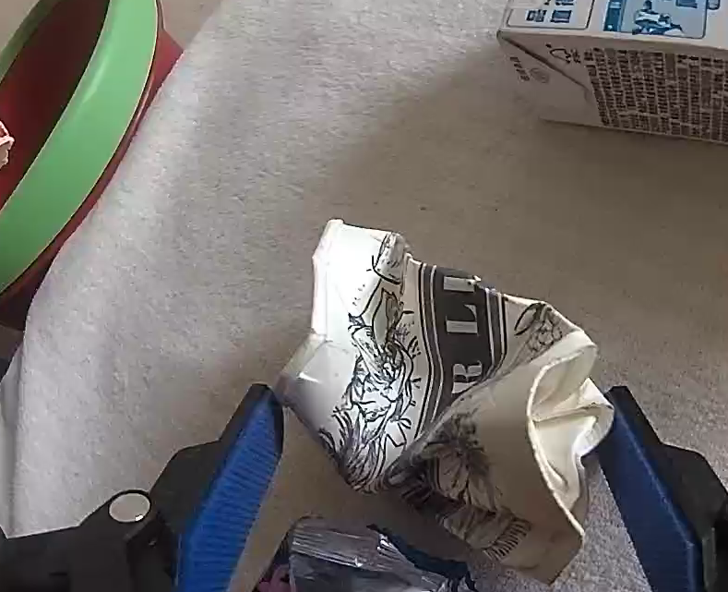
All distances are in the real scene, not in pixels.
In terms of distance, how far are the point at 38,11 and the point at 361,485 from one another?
1.345 ft

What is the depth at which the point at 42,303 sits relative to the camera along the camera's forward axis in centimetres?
22.3

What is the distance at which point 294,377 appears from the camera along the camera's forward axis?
0.11 metres

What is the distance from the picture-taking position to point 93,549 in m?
0.07

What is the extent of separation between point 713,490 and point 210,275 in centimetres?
16.1

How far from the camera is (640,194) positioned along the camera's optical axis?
0.13m

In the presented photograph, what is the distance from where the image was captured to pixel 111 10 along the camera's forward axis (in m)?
0.24

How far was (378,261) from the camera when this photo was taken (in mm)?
120

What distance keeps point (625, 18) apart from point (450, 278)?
6.9cm

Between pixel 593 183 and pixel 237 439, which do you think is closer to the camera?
pixel 237 439

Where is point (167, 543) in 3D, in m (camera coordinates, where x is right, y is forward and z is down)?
(-0.030, 0.076, 0.037)

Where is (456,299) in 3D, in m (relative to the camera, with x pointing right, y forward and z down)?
(0.018, 0.110, 0.001)

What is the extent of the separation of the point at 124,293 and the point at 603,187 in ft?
0.57

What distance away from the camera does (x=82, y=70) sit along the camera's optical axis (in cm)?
36.4

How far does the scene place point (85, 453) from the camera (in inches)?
7.62

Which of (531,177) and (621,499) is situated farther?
(531,177)

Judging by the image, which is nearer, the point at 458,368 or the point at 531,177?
the point at 458,368

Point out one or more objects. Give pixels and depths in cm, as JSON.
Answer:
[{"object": "bin", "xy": [94, 114], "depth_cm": 22.6}, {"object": "white-clothed table", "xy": [399, 21], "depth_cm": 18.6}, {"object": "crumpled printed paper cup", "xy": [446, 391], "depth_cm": 10.6}]
